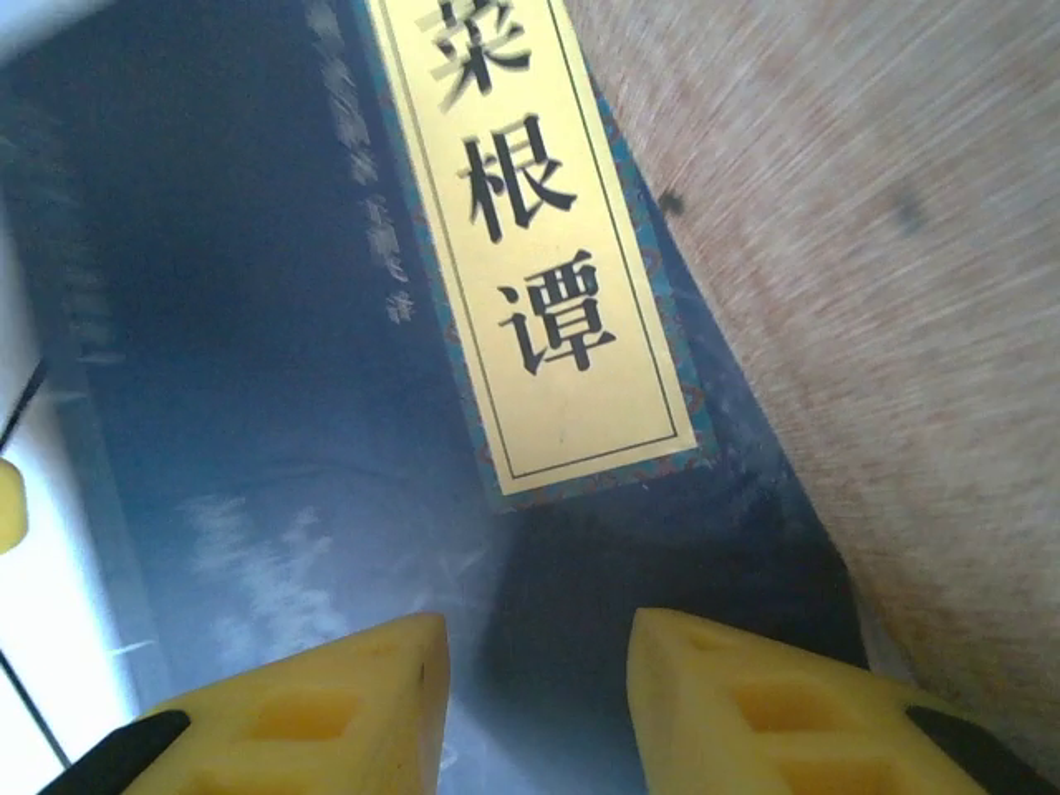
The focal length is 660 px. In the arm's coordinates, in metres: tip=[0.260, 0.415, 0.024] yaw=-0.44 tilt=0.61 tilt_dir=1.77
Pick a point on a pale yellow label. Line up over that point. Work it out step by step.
Pale yellow label: at (560, 332)
Where the gripper would land: (564, 627)
Offset right in the picture ≈ 0.001 m
Offset up in the picture ≈ 0.045 m
Picture right, in the arm's axes = (cos(yaw), sin(yaw)) = (cos(-0.44), sin(-0.44)) = (0.905, -0.426)
Picture up, in the arm's axes = (-sin(yaw), cos(yaw)) = (0.426, 0.905)
Move = offset right * picture right + offset up * picture up = 0.001 * (0.905, -0.426) + 0.045 * (0.426, 0.905) = (0.020, 0.040) m
Target = tip + move = (0.260, 0.415) + (0.020, 0.040) = (0.280, 0.455) m
Length of the move = sqrt(0.020^2 + 0.040^2) = 0.045 m
Lined up before the move (within 0.02 m)? 0.045 >= 0.02, so no
